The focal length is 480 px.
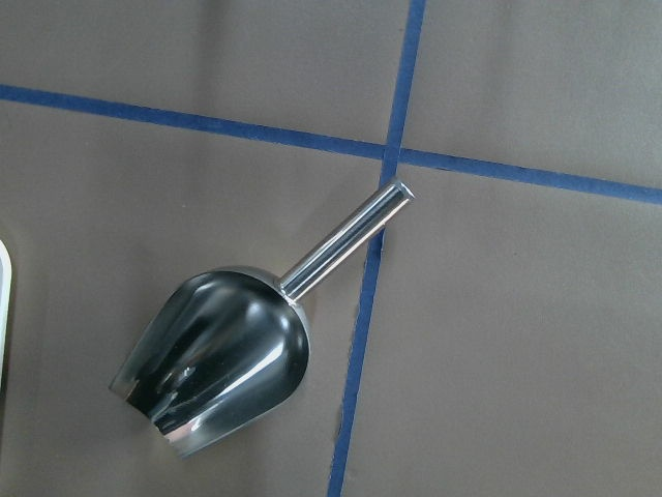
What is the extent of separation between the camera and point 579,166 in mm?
322

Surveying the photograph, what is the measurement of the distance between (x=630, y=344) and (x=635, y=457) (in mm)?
84

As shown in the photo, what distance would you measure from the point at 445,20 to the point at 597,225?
17.2 centimetres

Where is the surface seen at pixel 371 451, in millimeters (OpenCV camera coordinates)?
(28, 147, 343)

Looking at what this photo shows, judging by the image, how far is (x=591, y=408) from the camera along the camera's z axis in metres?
0.340

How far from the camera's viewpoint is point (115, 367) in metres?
0.338

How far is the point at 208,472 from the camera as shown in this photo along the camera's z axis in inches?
13.59

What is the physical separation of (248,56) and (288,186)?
3.50 inches

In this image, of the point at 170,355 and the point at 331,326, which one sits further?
the point at 331,326

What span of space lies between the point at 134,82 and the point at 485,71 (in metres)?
0.232

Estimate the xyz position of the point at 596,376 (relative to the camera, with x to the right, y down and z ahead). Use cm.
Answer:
(18.7, 9.1, 33.7)

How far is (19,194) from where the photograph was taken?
325 millimetres

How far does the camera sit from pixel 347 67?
316 millimetres

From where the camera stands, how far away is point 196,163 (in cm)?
32.3

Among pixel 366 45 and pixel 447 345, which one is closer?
pixel 366 45

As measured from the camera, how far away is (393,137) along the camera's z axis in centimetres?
32.0

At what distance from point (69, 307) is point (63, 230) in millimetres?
54

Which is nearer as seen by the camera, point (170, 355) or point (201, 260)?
point (170, 355)

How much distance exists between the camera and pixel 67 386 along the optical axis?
339 millimetres

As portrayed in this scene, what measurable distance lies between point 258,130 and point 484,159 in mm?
153

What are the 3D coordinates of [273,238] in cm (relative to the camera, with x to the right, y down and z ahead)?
(-4.0, -0.6, 32.9)
